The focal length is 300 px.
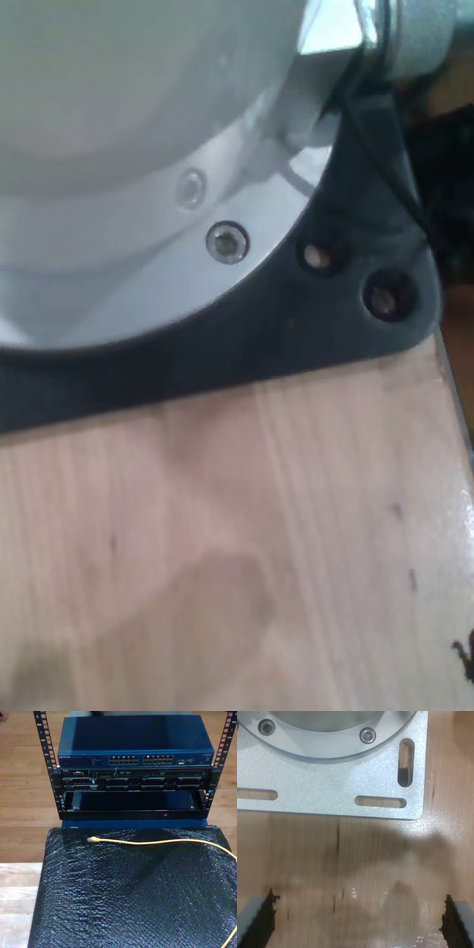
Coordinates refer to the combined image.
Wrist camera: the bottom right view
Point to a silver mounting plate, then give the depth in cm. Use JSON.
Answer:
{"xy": [323, 785], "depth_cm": 17.4}

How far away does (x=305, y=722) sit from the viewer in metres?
0.163

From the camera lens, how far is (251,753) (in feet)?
0.562

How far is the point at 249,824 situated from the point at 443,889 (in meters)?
0.123

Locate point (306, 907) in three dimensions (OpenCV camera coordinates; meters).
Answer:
(-0.029, 0.046, 0.180)

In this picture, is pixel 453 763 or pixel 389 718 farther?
pixel 453 763

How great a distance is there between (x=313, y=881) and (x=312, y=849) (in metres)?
0.019

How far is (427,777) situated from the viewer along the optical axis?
0.185 m

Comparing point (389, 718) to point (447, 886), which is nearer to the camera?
point (389, 718)

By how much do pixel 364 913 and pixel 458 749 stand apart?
0.116 metres

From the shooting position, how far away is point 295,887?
18.0 centimetres

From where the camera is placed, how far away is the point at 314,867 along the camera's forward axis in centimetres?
18.0

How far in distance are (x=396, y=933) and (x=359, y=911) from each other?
2.6cm

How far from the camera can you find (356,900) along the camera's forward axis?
0.182 meters

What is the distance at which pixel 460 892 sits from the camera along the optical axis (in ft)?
0.609

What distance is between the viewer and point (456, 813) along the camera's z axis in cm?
18.6

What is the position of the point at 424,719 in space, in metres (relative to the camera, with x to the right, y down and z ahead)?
(0.041, -0.065, 0.177)

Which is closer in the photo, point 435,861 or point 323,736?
point 323,736
